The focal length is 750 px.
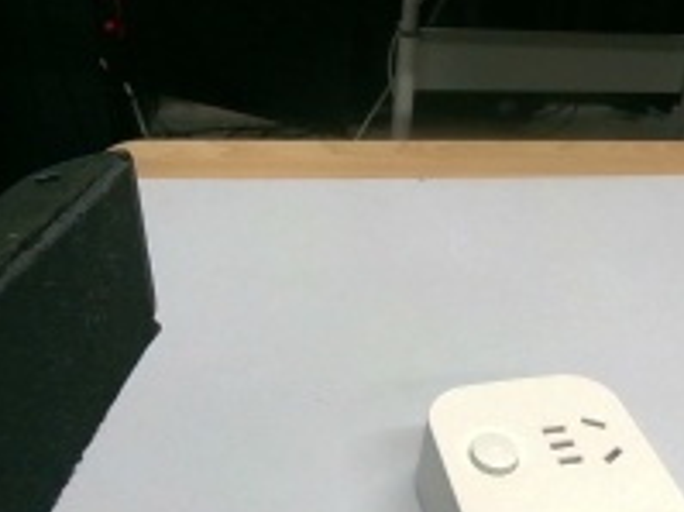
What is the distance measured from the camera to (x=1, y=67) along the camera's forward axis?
4.501 feet

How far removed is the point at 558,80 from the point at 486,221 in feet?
5.159

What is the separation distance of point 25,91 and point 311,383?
1.282m

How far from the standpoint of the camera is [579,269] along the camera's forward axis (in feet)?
1.241

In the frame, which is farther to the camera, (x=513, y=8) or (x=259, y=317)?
(x=513, y=8)

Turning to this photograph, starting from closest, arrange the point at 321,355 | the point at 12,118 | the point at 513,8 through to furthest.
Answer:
the point at 321,355
the point at 12,118
the point at 513,8

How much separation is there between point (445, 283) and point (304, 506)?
5.82 inches

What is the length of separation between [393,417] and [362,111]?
68.77 inches

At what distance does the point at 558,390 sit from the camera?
25.4 cm

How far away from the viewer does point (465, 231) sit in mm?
407

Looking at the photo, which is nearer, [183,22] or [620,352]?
[620,352]

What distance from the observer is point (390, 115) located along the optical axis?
76.74 inches

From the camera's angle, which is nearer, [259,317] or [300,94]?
[259,317]

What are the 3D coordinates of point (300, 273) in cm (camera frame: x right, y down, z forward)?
(-1.9, 0.8, 36.8)

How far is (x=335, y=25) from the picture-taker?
1853 millimetres

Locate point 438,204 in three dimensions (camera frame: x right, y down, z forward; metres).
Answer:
(0.057, -0.031, 0.435)

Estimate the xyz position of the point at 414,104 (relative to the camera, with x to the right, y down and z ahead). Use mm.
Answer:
(193, -397, 1935)

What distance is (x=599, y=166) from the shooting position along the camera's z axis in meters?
0.543

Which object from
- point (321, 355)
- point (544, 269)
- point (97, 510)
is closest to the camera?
point (97, 510)

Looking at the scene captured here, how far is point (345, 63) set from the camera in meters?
1.902

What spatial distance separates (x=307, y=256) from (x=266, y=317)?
0.056 metres

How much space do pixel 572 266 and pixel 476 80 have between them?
155.6cm

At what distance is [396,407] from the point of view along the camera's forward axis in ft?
0.953
